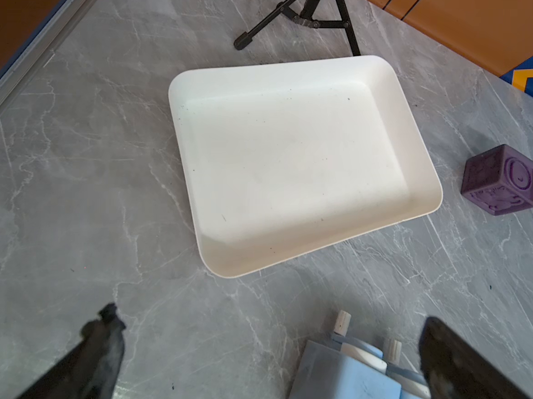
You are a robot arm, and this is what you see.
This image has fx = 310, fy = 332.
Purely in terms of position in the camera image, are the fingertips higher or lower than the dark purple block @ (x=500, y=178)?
lower
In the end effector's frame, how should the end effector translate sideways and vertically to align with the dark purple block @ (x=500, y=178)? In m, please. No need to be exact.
0.26 right, 0.09 down
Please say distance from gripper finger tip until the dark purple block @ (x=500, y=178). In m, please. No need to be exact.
0.38
